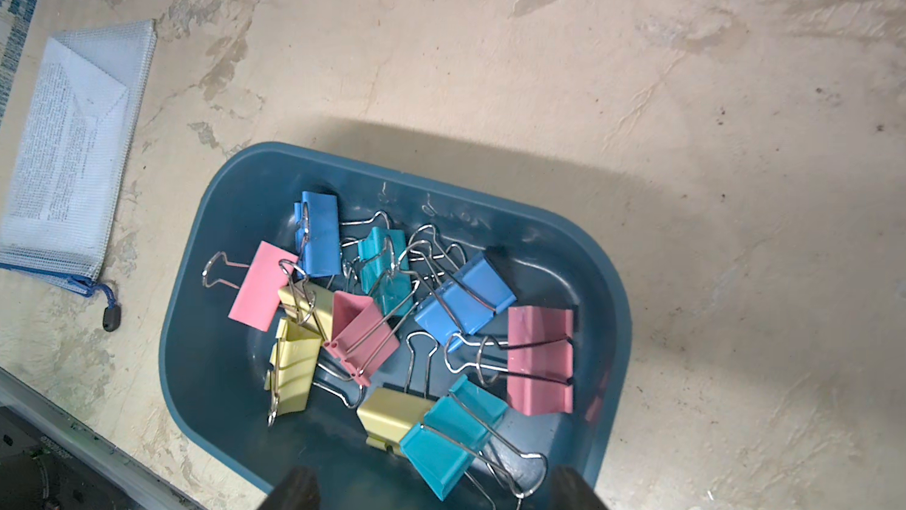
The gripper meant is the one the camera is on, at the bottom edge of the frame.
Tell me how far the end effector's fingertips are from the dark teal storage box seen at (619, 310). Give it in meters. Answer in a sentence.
The fingertips are 0.105 m from the dark teal storage box seen at (619, 310).
